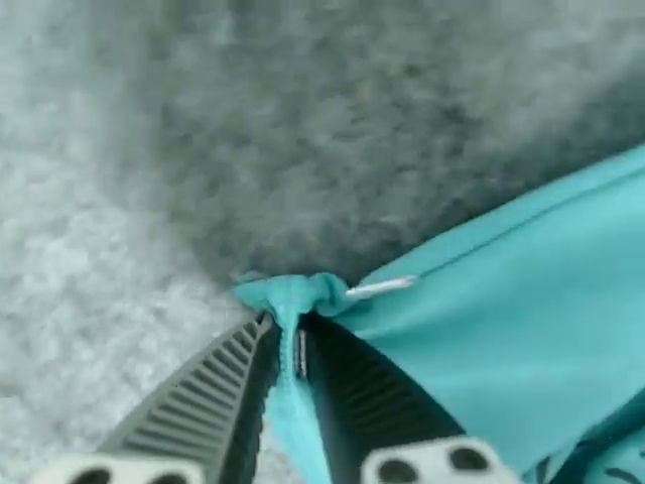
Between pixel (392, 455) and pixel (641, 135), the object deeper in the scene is pixel (641, 135).
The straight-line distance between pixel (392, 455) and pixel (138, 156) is 7.7 centimeters.
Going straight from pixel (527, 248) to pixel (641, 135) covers 3.7 centimeters.
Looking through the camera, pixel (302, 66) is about 9.2 centimeters away.
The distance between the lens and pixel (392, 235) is 11.4 centimeters.
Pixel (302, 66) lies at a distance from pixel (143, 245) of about 5.6 centimeters.
